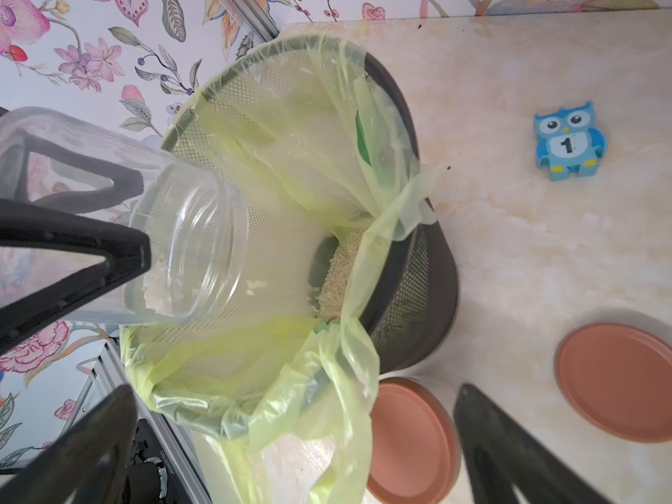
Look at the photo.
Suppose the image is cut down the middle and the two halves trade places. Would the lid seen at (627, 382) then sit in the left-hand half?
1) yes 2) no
1
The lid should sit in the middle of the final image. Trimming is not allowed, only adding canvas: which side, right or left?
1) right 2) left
1
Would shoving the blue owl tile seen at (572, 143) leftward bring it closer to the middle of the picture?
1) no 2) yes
2
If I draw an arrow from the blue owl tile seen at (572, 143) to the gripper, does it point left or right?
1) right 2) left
2
